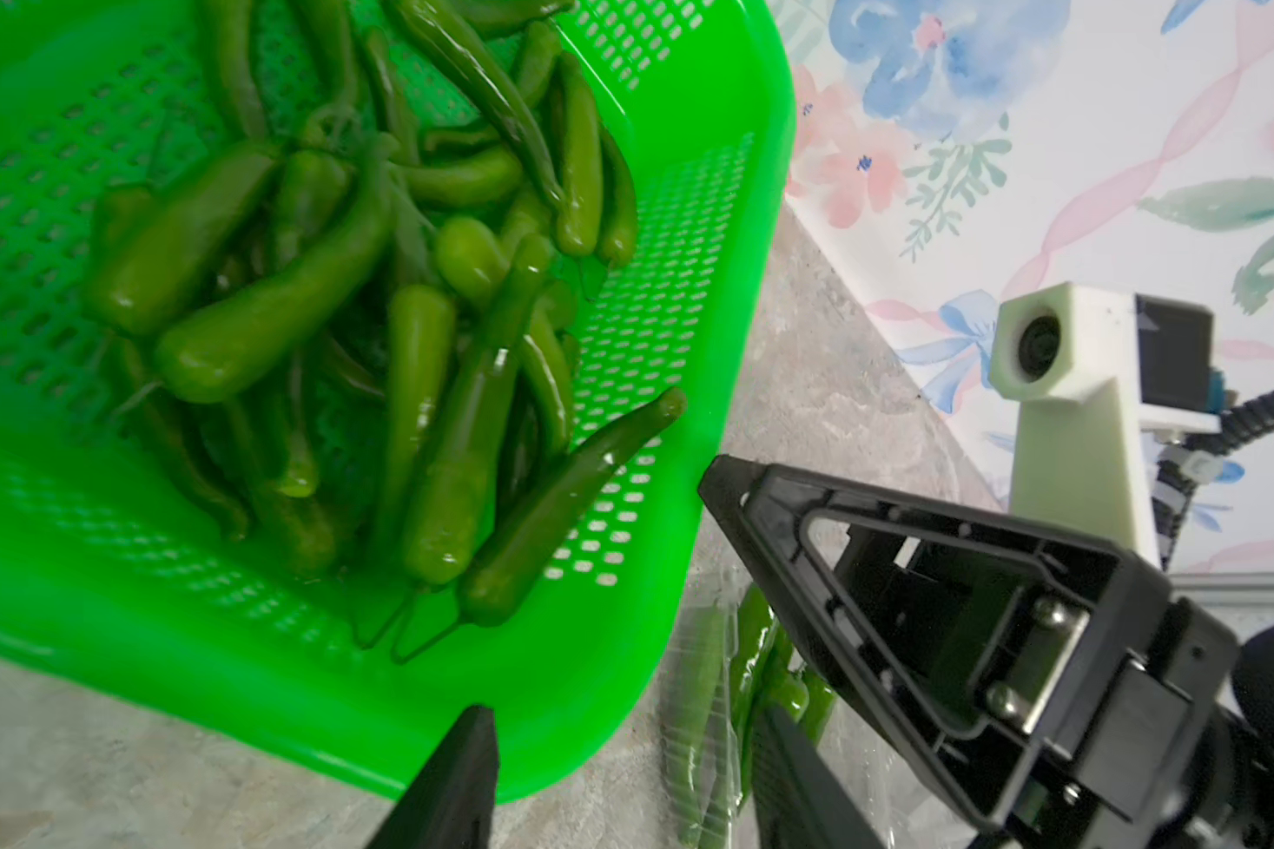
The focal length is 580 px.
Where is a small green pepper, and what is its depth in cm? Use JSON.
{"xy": [144, 286], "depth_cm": 15.1}
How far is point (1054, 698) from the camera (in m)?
0.122
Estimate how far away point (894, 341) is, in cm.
62.2
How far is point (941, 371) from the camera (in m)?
0.631
